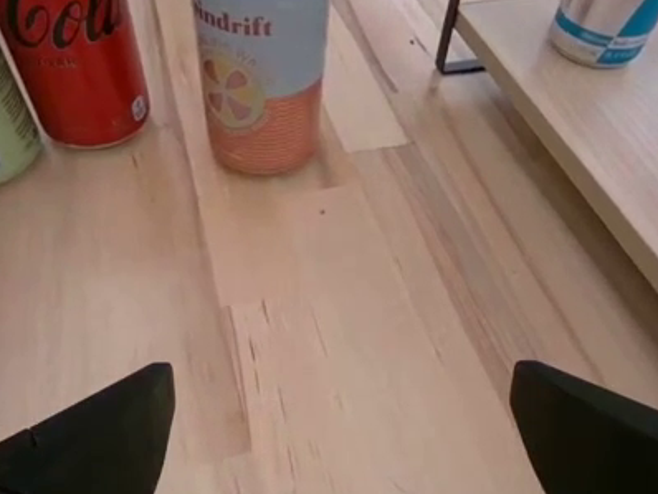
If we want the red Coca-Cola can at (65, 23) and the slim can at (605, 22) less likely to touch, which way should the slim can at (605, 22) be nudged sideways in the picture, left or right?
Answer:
right
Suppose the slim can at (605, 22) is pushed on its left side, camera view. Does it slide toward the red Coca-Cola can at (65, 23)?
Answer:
no
